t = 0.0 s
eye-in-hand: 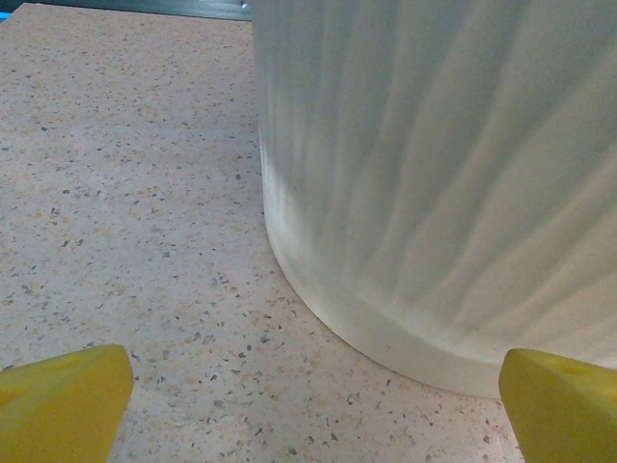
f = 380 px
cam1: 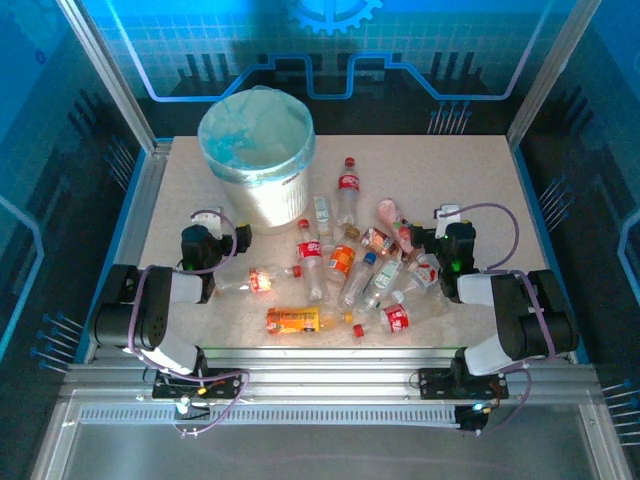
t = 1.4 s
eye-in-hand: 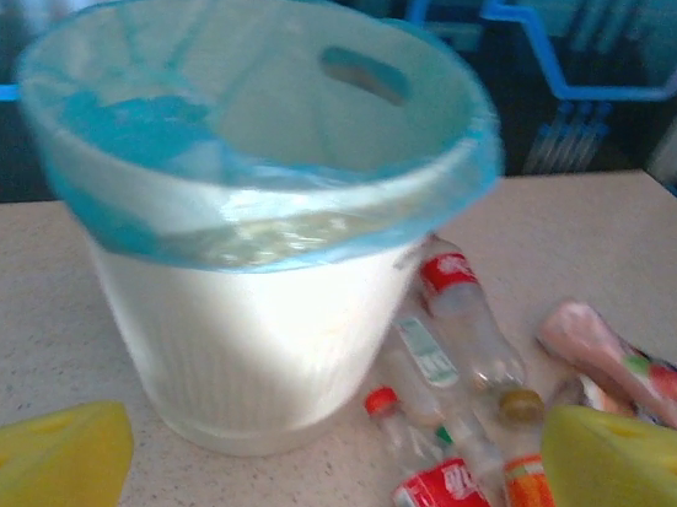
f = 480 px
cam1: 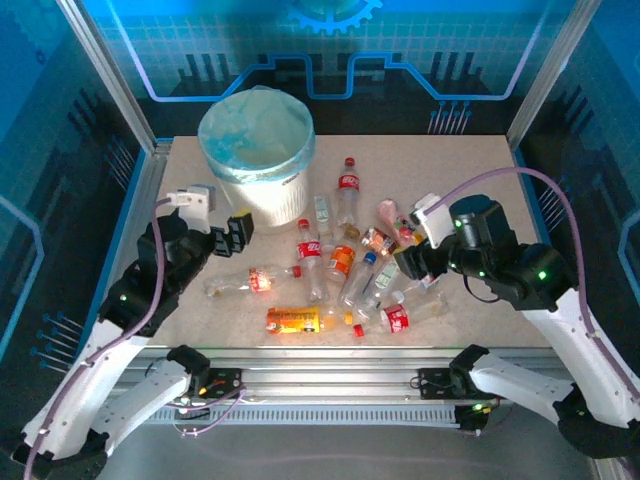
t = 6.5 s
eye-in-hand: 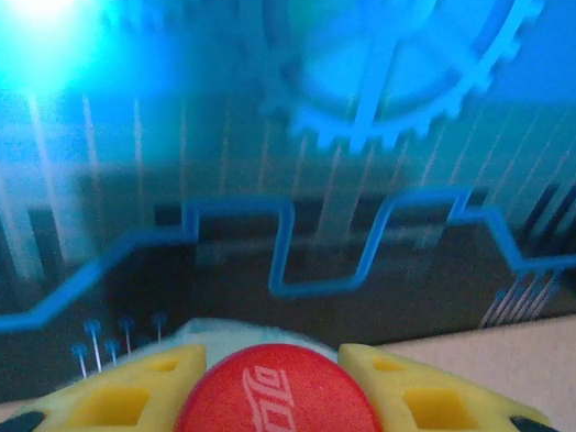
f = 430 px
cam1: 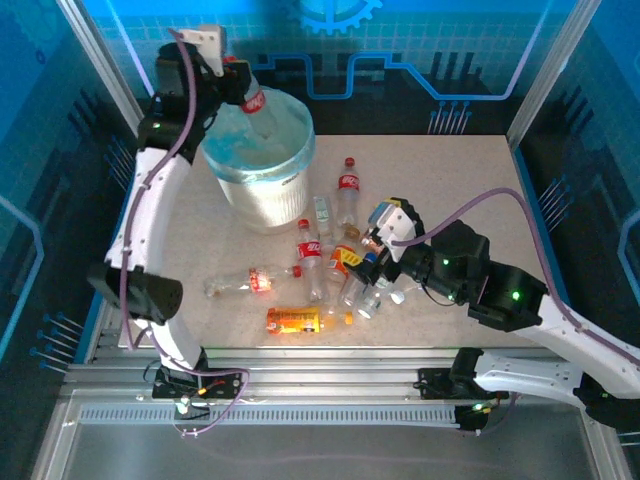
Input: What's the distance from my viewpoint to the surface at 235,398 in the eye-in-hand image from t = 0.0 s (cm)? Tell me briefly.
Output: The depth is 15.2 cm.
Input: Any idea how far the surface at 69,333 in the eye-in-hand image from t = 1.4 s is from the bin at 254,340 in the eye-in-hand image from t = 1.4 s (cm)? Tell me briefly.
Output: Roughly 30.3 cm.
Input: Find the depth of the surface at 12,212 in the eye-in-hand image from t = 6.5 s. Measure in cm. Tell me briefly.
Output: About 35.7 cm from the camera.
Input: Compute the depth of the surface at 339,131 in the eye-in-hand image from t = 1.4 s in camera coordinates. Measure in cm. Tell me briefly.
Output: Somewhere near 42.0 cm.
